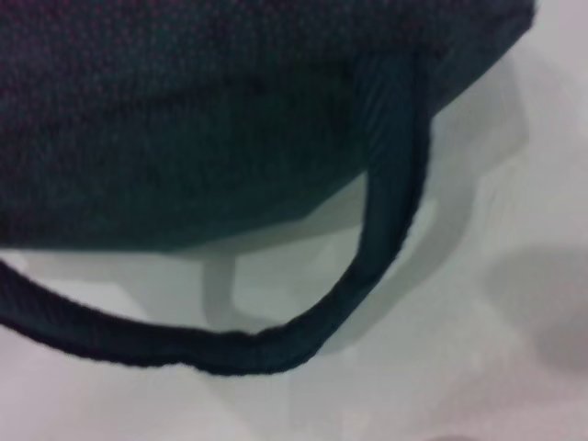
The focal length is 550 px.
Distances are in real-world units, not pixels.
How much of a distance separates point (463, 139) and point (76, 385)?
0.221 metres

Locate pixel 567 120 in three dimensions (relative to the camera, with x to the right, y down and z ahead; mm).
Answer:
(132, -50, 278)

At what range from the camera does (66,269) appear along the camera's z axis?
0.285 m

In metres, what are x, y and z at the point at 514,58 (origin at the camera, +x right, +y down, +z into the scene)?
(0.112, -0.086, 0.296)

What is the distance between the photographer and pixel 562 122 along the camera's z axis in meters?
0.278

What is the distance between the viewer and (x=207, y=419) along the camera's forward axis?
0.249m

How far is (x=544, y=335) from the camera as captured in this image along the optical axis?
0.243m

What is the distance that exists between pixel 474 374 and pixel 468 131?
0.119 metres

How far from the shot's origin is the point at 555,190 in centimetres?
26.5

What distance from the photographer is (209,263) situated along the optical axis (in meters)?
0.277

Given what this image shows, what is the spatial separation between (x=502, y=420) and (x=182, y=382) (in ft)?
0.459

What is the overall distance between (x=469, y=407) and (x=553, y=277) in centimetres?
6.9

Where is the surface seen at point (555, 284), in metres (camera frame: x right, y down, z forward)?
(0.113, 0.028, 0.249)

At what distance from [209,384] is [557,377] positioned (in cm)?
15.0

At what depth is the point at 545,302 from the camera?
247 mm

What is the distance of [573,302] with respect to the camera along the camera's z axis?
0.246 metres

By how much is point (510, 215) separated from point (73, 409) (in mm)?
221

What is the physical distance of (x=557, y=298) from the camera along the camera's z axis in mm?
247
